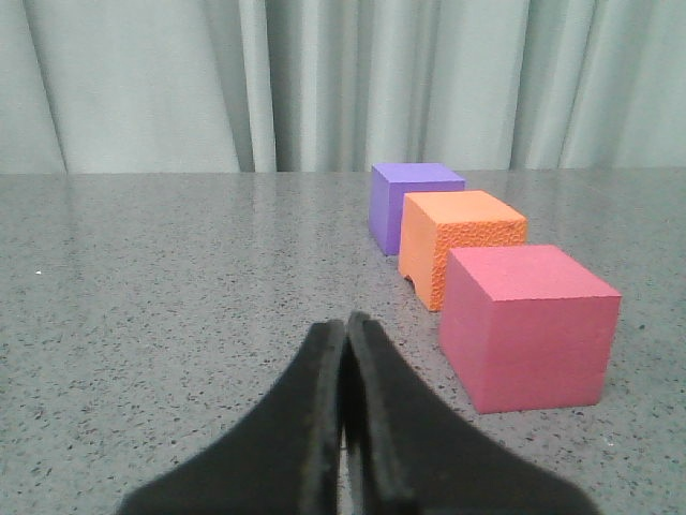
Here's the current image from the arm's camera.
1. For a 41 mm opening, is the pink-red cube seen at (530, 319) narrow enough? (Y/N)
N
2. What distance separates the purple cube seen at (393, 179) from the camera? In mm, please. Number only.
402
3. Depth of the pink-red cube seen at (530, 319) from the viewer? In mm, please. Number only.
229
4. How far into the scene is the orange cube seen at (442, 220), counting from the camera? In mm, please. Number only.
315
